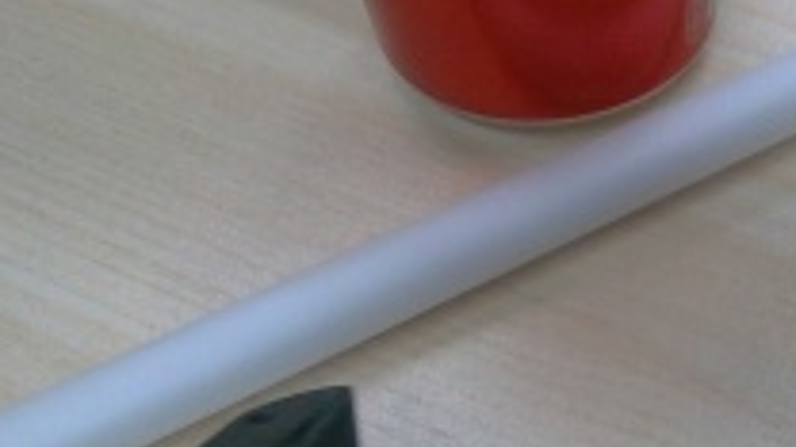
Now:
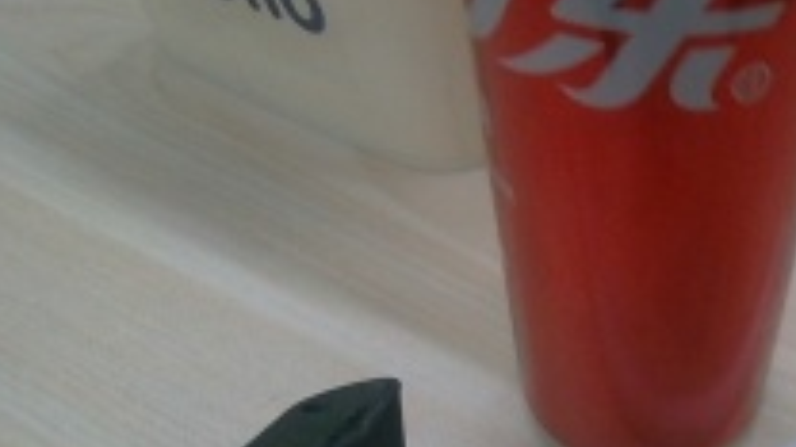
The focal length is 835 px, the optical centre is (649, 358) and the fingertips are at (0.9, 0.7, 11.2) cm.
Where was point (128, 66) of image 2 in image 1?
out of view
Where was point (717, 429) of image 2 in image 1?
[643, 64]
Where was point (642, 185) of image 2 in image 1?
out of view
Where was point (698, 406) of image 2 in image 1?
[612, 36]
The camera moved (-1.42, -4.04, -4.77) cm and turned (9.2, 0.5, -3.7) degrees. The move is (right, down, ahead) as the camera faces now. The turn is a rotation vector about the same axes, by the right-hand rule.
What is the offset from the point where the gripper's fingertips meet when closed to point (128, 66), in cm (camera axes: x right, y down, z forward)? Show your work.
Match in image 1: out of view, so can't triangulate
Estimated depth ≈ 26.8 cm
Right of the camera ≈ -16.9 cm
Down from the camera ≈ -9.5 cm
Offset = (right, down, depth) - fingertips = (-16.9, -9.5, 26.8) - (0.9, 0.7, 11.2) = (-17.8, -10.2, 15.6) cm
Is that point where the fingertips would close? no
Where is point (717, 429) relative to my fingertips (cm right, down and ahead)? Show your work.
Match in image 1: (643, 64)
Lens distortion: small
With the camera's turn undone = (643, 64) rotated by (-9.2, -0.5, 3.7) degrees = (650, 208)
Shift in y = 208 - 429 = -221 px
Pixels from centre = 208 - 358 = -150 px
Depth = (focal length · move down - pixels from centre · move ahead) / shift = (835 · (-4.04) - (-150) · (-4.77)) / (-221) = (-3373.4 - 715.5) / (-221) = -4088.9 / (-221) = 18.5 cm
Right of the camera = (x - centre x) · depth / focal length = (717 - 649) · 18.5 / 835 = 1.5 cm
Down from the camera = (y - centre y) · depth / focal length = (429 - 358) · 18.5 / 835 = 1.6 cm
Offset = (right, down, depth) - fingertips = (1.5, 1.6, 18.5) - (0.9, 0.7, 11.2) = (0.6, 0.9, 7.3) cm
Is that point where the fingertips would close? no
